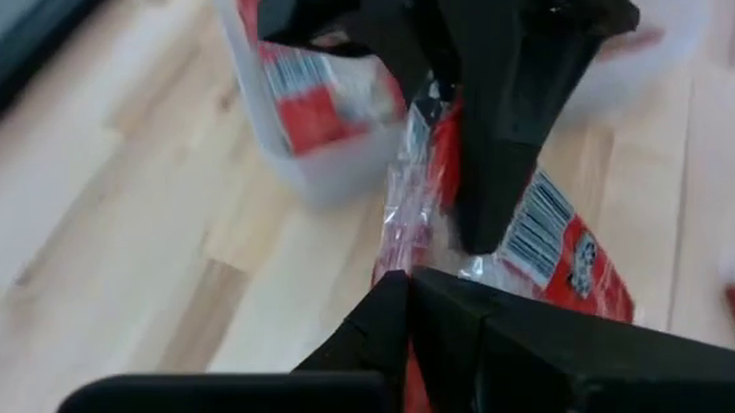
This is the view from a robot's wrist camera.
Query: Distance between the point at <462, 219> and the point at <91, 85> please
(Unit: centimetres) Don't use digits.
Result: thirty-two centimetres
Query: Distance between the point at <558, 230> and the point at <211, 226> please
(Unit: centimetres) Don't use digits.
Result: twenty centimetres
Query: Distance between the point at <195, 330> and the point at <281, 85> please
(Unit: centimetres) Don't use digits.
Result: fifteen centimetres
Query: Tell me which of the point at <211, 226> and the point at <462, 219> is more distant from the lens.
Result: the point at <211, 226>
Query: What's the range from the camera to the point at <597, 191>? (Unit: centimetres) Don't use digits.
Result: twenty-six centimetres
